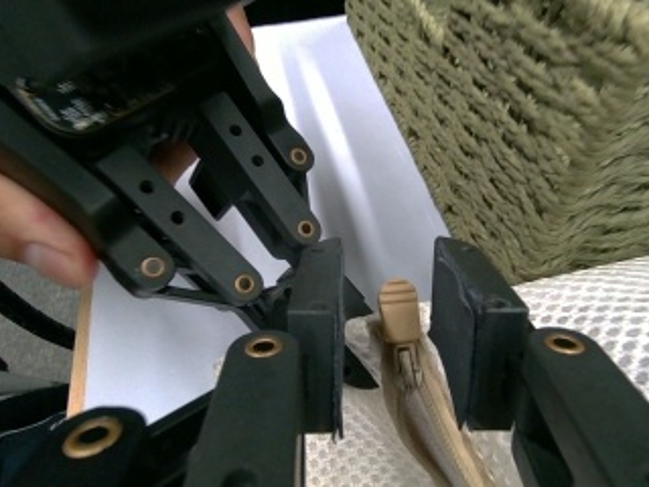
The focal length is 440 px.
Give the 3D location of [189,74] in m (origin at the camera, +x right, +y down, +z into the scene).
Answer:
(-0.035, -0.044, 0.118)

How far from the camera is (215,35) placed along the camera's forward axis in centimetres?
12.2

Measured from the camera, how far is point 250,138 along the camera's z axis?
4.99 inches

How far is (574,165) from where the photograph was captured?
0.348ft

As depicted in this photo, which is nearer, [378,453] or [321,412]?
[321,412]

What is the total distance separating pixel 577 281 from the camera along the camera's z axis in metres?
0.130

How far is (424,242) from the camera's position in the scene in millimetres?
198

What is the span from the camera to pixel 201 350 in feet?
0.583

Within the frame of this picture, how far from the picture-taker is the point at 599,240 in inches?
5.02

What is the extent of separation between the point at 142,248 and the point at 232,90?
2.02 inches

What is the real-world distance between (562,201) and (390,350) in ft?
0.206

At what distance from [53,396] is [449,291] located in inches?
12.31

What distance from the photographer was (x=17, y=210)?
4.51 inches

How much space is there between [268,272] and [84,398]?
84mm

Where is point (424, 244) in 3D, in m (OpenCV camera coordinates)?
(0.046, 0.000, 0.198)

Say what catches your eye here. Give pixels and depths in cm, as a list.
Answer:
- basket (572, 112): 10.2 cm

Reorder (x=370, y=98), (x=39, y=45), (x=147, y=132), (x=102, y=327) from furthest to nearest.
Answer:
(x=370, y=98) > (x=102, y=327) > (x=147, y=132) > (x=39, y=45)

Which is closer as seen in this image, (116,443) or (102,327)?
(116,443)
